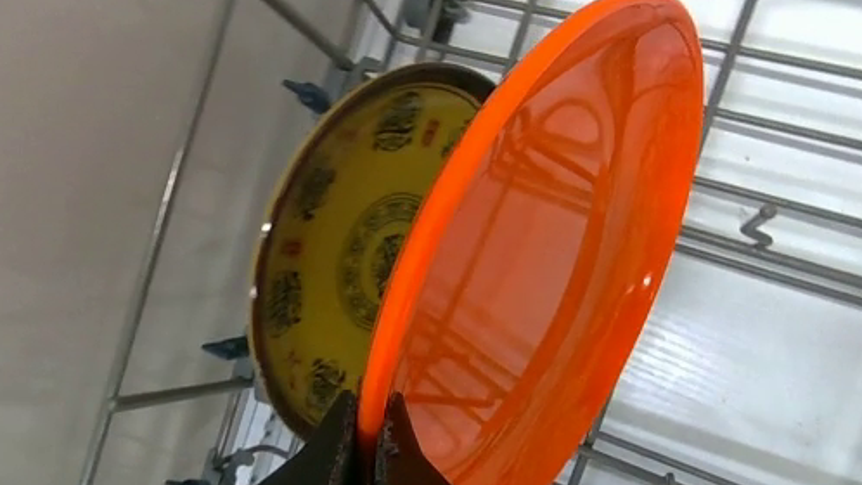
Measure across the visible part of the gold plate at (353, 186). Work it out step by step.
Real span ≈ 12.0 cm
Edge pixels: (268, 394), (418, 65)
Span in pixels = √((418 - 268)² + (394 - 65)²) = 362 px
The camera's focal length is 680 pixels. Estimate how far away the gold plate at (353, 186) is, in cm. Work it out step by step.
Distance = focal length × real span / span in pixels = 680 × 12.0 / 362 = 22.5 cm
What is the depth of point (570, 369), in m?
0.23
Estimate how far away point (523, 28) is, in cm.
31.8
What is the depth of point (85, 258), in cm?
24.6
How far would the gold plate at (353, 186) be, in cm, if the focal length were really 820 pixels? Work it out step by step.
Distance = focal length × real span / span in pixels = 820 × 12.0 / 362 = 27.2 cm
